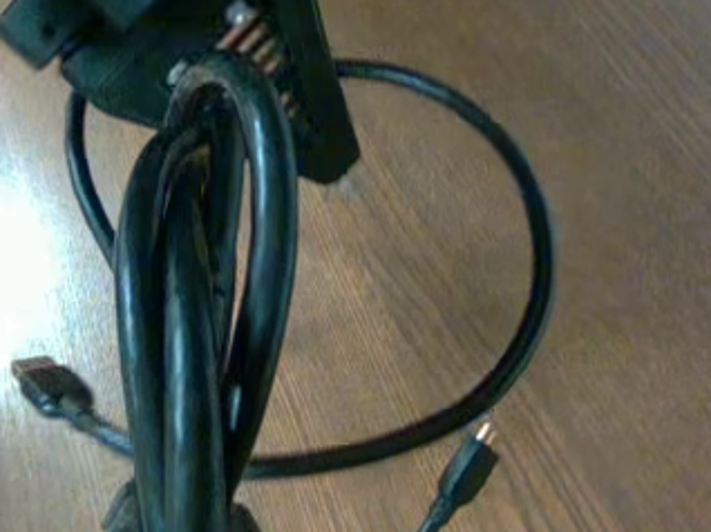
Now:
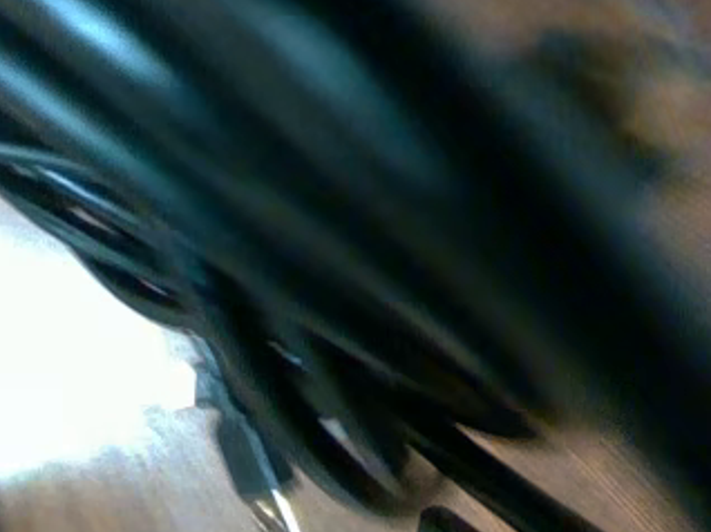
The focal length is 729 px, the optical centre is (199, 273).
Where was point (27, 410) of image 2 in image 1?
out of view
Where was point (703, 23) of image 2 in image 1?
[663, 228]
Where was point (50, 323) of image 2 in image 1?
out of view
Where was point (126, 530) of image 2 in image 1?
out of view
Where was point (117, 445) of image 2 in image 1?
out of view
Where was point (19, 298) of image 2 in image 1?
out of view
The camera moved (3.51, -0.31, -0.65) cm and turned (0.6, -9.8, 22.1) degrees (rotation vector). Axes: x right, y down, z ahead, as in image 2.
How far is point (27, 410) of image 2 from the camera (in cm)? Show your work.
Same point in image 1: out of view, so can't triangulate
Estimated depth ≈ 44.9 cm
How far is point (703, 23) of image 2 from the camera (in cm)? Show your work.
Same point in image 1: (663, 228)
Lens distortion: small
Corrected for the turn = (663, 228) rotated by (-0.6, 9.8, -22.1) degrees = (798, 10)
Disparity in x = 798 - 703 = 95 px
Pixels from centre = 798 - 199 = 599 px
Depth = (focal length × move right - pixels from centre × move ahead) / disparity = (729 × 3.51 - 599 × (-0.65)) / 95 = (2558.79 - (-389.35)) / 95 = 2948.14 / 95 = 31.0 cm
